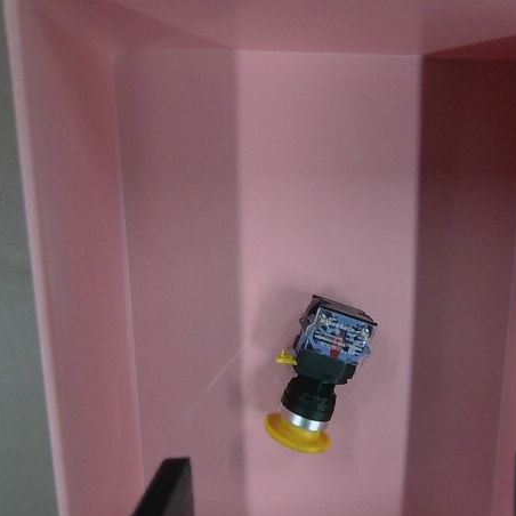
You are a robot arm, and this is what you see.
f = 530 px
The Euclidean distance from the gripper fingertips to the pink bin located at (81, 287) is 13.4 cm.
The Euclidean distance from the gripper fingertips to the button located at (322, 370) is 11.7 cm.
